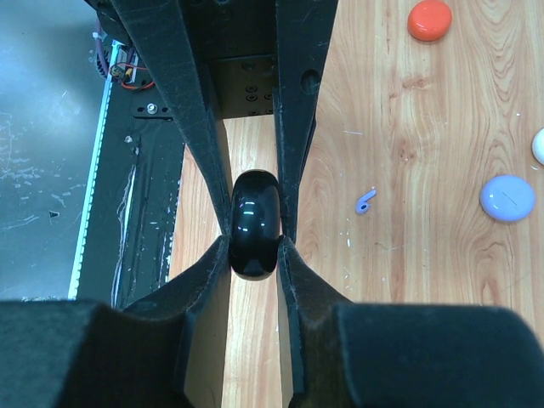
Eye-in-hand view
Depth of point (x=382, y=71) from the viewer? That's 40.8 cm.
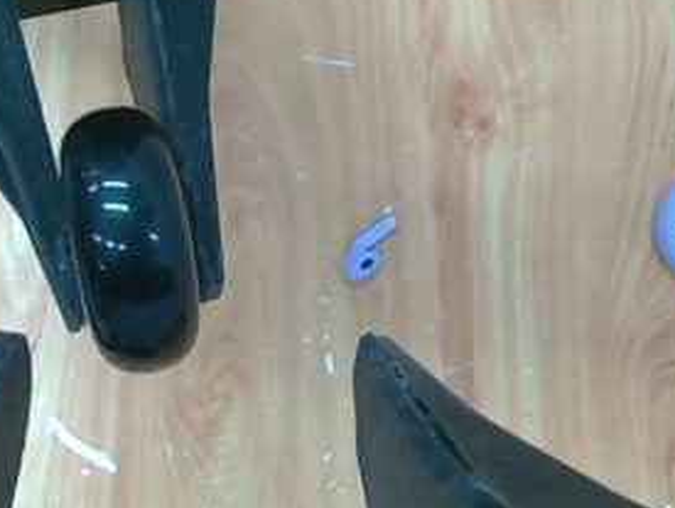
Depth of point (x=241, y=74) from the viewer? That's 41.8 cm.
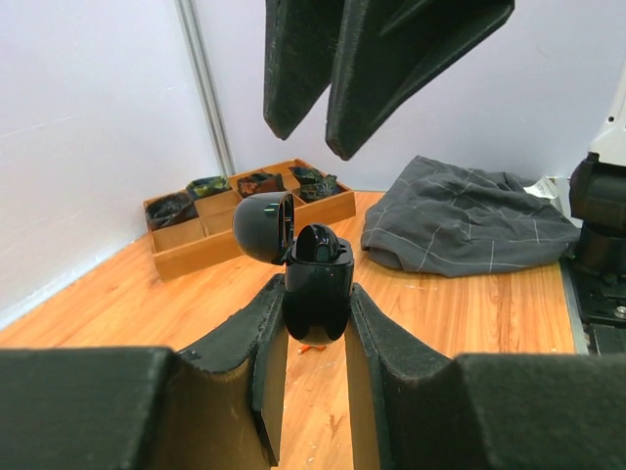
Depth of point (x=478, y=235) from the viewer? That's 53.1 cm.
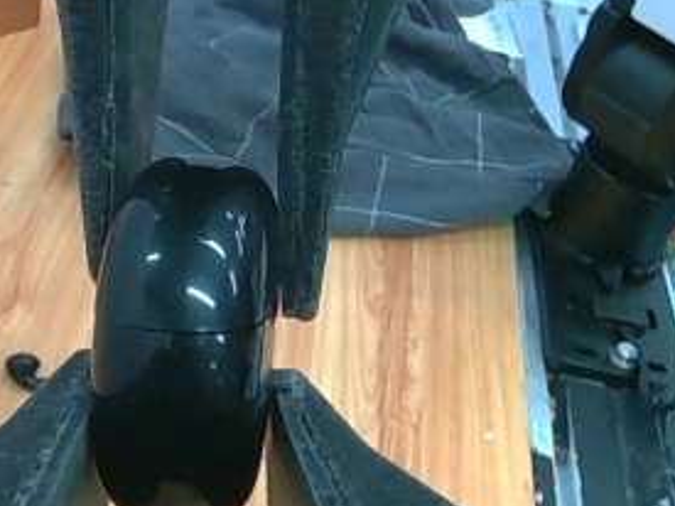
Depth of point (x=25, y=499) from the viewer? That's 8.5 cm.
